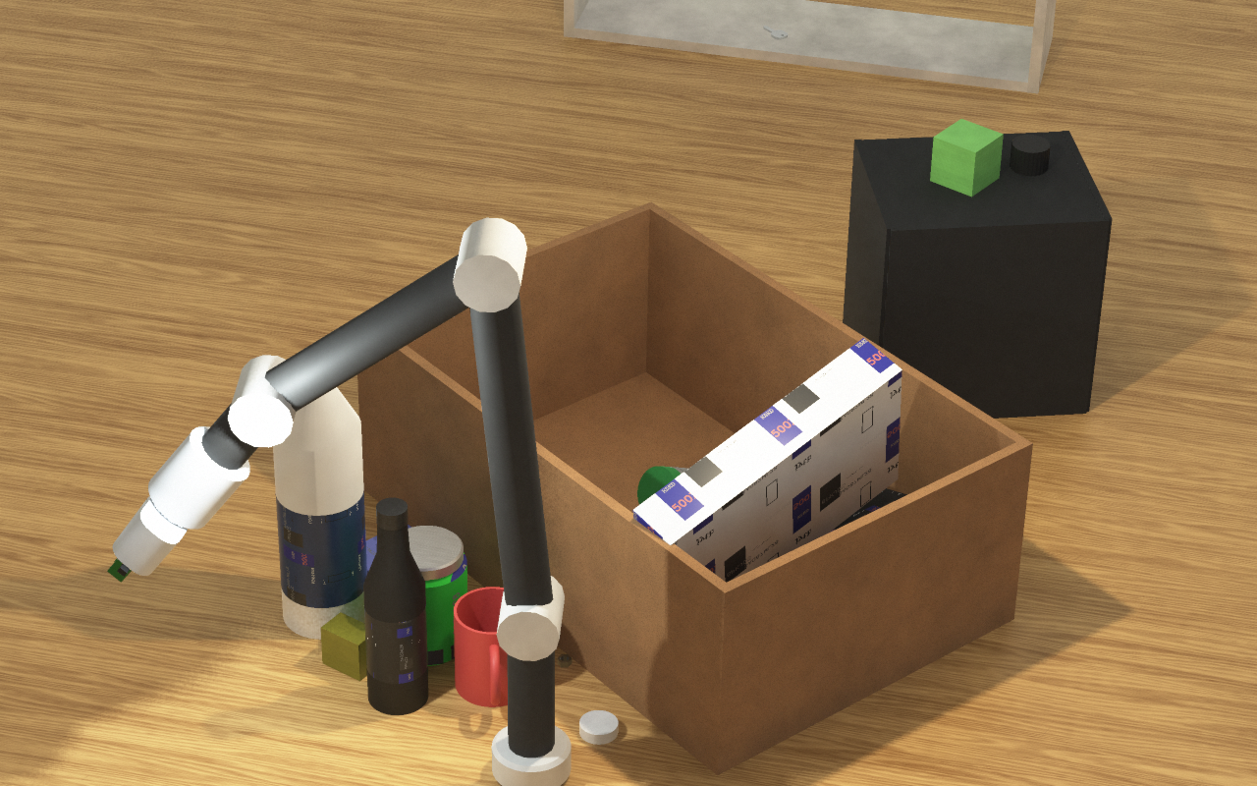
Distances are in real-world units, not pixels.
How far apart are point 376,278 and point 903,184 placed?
2.252ft

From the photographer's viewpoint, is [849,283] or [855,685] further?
[849,283]

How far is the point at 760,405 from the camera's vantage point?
10.975 ft

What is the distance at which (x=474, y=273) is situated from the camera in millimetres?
2582

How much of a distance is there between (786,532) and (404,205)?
0.991m

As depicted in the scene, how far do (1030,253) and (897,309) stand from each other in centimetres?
15.8

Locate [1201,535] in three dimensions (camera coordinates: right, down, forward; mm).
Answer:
(614, 153, 3261)

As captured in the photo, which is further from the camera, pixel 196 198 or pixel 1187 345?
pixel 196 198

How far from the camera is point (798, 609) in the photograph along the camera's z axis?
288.7cm

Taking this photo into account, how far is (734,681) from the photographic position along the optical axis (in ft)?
9.422

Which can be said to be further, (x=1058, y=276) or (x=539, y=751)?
(x=1058, y=276)

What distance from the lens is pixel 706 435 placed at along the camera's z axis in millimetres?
3400

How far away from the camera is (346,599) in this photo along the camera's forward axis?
10.075ft

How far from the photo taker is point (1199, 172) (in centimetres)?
392.4

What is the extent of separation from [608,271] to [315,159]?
26.43 inches

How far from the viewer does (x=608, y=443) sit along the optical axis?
3384mm

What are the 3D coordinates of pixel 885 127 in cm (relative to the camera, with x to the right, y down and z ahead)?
(33.9, -35.1, 401.3)
